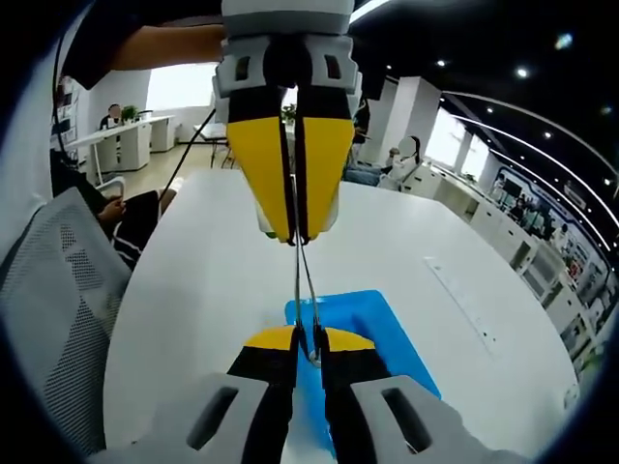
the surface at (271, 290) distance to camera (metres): 0.270
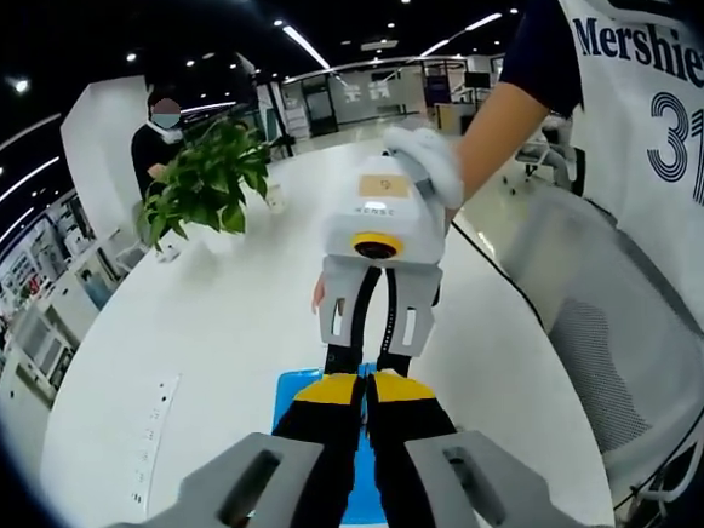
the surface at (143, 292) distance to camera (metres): 0.589
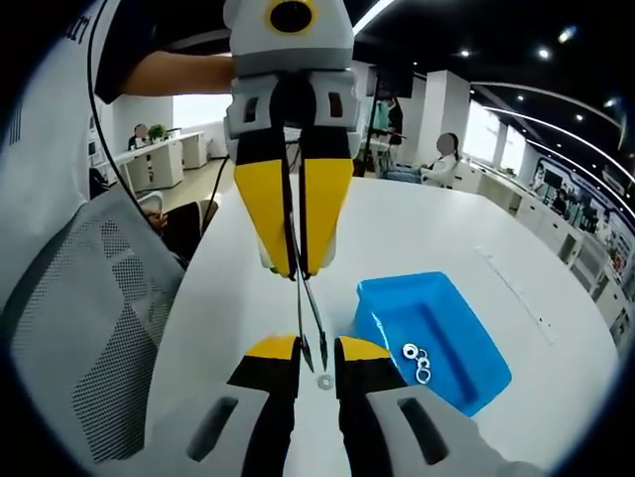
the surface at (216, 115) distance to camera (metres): 3.325
